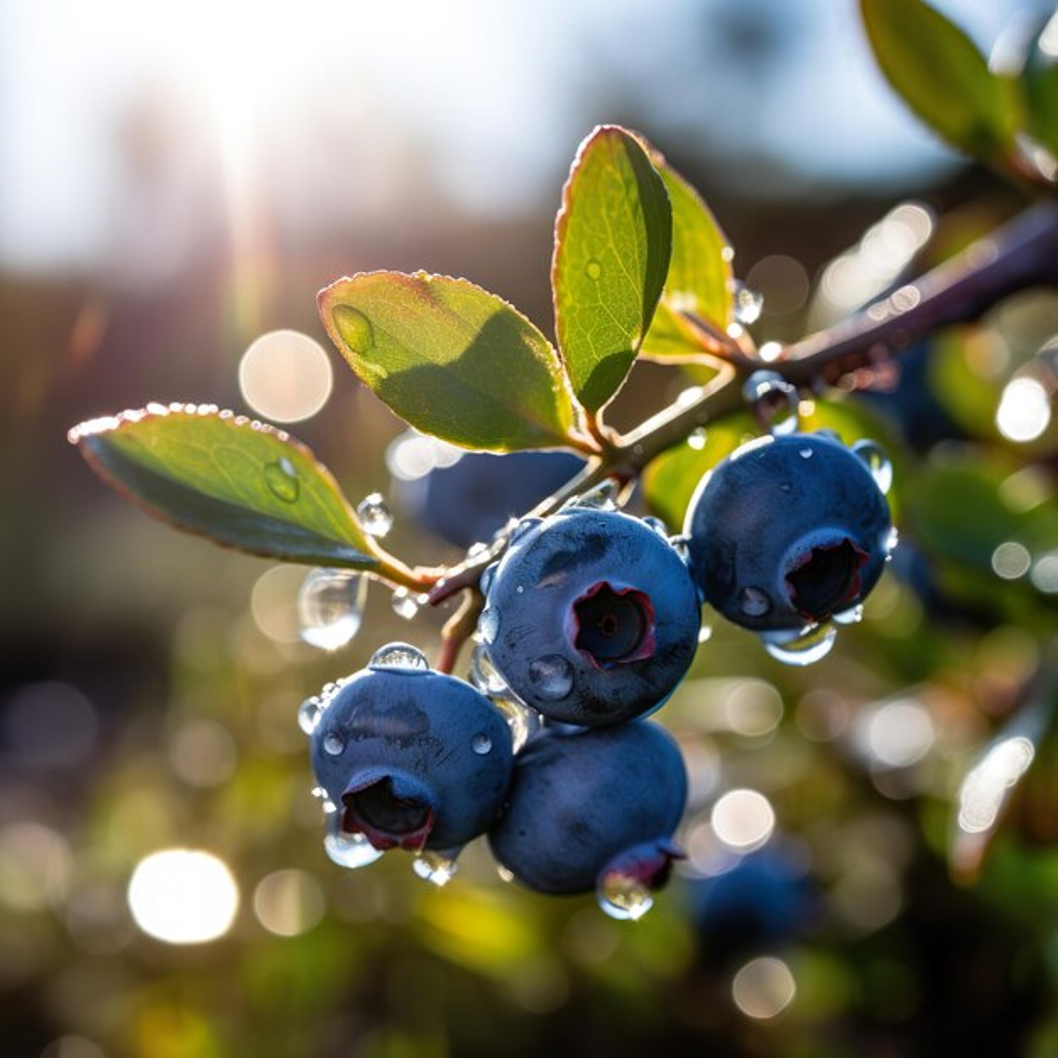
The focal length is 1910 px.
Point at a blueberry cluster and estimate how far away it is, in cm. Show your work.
Position in the image: (594, 676)
Edges: (340, 859), (872, 458)
Size in pixels = √((872 − 340)² + (859 − 458)²) = 666 px
Physical size ≈ 4.1 cm
Distance = focal length × physical size / size in pixels = 1910 × 4.1 / 666 = 11.8 cm
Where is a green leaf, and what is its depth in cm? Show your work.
Position in the image: (229, 482)
Edges: (83, 425), (370, 543)
Size in pixels = √((370 − 83)² + (543 − 425)²) = 310 px
Physical size ≈ 2.0 cm
Distance = focal length × physical size / size in pixels = 1910 × 2.0 / 310 = 12.3 cm
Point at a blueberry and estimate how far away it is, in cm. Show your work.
Position in the image: (592, 617)
Edges: (524, 533), (659, 703)
Size in pixels = √((659 − 524)² + (703 − 533)²) = 217 px
Physical size ≈ 1.3 cm
Distance = focal length × physical size / size in pixels = 1910 × 1.3 / 217 = 11.4 cm
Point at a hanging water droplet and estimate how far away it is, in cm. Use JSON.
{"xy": [330, 607], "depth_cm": 13.3}
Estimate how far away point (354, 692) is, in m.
0.118
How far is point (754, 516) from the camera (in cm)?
11.6
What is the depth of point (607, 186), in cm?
11.6
